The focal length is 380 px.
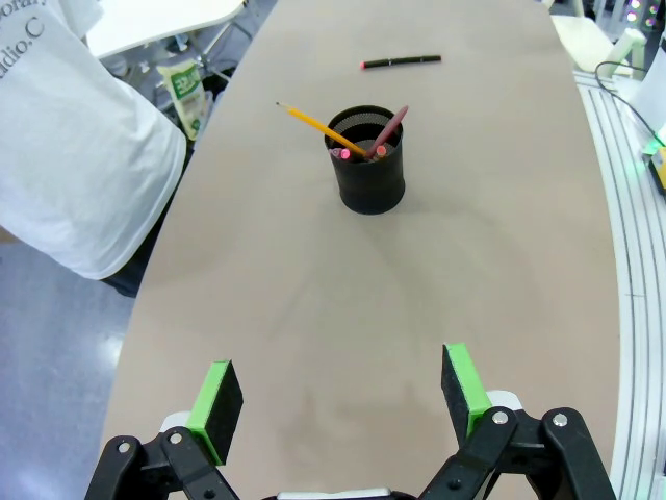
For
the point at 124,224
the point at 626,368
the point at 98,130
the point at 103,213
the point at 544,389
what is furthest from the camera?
the point at 124,224

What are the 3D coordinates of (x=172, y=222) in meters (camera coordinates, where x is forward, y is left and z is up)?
(0.504, 0.233, 0.052)

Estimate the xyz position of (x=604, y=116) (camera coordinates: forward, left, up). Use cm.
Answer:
(60.5, -55.9, 29.7)

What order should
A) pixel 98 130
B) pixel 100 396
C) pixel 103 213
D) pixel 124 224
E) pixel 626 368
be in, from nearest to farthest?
1. pixel 626 368
2. pixel 98 130
3. pixel 103 213
4. pixel 124 224
5. pixel 100 396

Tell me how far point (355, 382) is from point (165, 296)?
0.876ft

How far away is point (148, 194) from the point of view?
0.619 metres

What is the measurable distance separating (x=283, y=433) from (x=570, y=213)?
42.4 cm

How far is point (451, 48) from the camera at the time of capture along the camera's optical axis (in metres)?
0.557

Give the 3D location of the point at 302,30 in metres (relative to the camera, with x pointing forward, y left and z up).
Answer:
(0.646, 0.065, 0.447)

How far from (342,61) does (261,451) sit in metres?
0.588

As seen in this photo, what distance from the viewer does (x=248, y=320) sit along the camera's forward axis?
42.6 centimetres

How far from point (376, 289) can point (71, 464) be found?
73.54 inches

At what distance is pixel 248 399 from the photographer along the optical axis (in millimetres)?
387

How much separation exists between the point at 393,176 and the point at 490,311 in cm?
18.0

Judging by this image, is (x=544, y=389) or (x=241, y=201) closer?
(x=544, y=389)

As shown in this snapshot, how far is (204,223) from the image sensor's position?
0.493 m

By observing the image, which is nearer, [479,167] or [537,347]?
[537,347]

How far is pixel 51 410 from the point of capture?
4.723 feet

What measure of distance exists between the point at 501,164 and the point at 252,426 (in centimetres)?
43.7

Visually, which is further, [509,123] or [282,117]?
[282,117]

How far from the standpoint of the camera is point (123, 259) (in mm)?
634

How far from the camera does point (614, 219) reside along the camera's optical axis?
1.704 feet

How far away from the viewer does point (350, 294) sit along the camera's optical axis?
41.7cm
